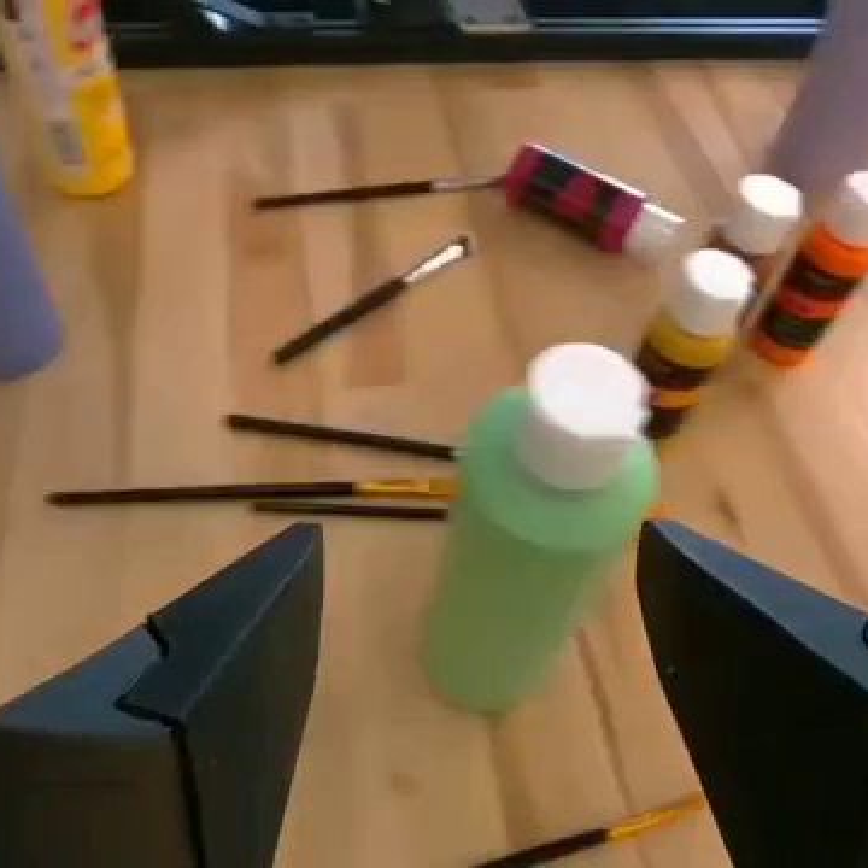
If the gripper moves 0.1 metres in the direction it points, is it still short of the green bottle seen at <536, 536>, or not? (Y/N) N
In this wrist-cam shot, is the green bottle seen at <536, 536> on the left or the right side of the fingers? Right for the green bottle seen at <536, 536>.
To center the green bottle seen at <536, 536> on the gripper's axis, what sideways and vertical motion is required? Move the gripper 0.015 metres to the right and 0.033 metres down.
